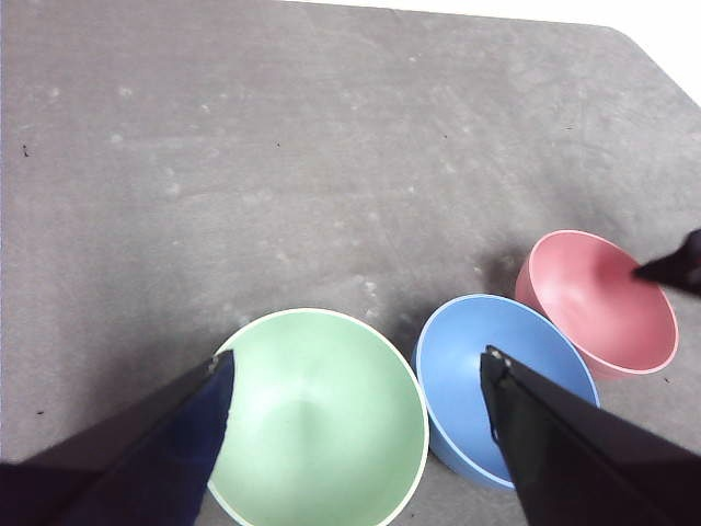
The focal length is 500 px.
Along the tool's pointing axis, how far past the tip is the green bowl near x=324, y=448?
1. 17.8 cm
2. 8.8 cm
1
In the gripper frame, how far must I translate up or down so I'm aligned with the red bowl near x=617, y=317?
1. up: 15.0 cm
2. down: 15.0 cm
2
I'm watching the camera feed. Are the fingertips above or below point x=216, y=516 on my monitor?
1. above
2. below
1
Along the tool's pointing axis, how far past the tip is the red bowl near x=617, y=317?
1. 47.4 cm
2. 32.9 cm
2
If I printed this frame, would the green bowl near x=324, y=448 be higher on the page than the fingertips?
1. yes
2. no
2
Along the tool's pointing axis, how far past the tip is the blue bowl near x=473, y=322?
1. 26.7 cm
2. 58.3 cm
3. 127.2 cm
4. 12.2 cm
1
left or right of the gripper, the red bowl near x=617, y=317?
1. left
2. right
2
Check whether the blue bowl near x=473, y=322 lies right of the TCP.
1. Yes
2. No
1
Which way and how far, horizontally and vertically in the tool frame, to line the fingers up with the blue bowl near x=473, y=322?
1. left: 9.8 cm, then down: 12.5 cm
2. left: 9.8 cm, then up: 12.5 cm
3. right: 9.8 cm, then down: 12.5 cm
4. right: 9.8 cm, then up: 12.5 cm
3
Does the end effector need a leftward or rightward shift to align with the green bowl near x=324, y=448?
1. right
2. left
2
